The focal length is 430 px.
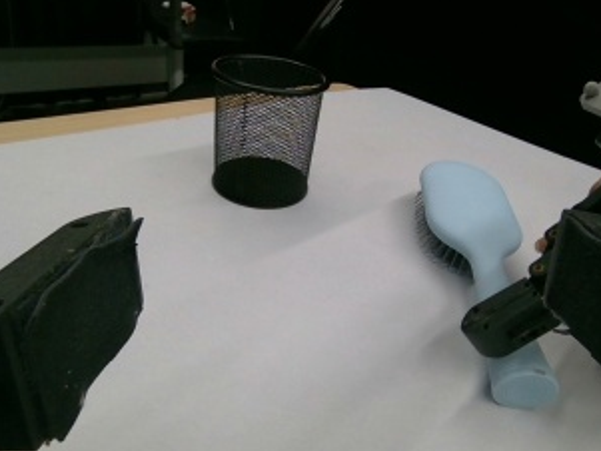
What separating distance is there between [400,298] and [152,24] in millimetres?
2059

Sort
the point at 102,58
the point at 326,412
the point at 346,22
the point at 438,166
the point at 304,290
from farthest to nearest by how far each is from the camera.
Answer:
the point at 102,58 → the point at 346,22 → the point at 438,166 → the point at 304,290 → the point at 326,412

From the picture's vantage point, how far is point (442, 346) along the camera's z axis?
25.3 cm

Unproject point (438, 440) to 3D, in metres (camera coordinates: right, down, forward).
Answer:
(0.066, 0.102, 0.202)

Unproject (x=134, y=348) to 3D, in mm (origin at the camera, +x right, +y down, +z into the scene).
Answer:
(-84, 62, 223)

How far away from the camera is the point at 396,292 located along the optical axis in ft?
0.946

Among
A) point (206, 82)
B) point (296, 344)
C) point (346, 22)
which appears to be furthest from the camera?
point (206, 82)

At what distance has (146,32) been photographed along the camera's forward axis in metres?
1.970

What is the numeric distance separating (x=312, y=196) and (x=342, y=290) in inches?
4.77

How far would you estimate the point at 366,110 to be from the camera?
1.988 ft

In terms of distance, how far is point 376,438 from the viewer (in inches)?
7.83

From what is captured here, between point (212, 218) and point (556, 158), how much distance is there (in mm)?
478

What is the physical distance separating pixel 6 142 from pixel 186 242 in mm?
248

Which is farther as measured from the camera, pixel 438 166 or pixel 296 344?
pixel 438 166

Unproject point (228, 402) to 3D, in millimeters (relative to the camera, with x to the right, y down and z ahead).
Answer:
(-33, 83, 204)

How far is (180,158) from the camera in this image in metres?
0.405

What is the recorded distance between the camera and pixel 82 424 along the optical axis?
18.7 centimetres

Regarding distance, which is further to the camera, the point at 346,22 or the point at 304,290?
the point at 346,22

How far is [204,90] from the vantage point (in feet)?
4.060

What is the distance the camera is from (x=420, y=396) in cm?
22.1

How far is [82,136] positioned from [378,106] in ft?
1.304

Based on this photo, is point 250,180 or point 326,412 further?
point 250,180

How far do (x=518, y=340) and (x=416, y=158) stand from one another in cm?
31.5
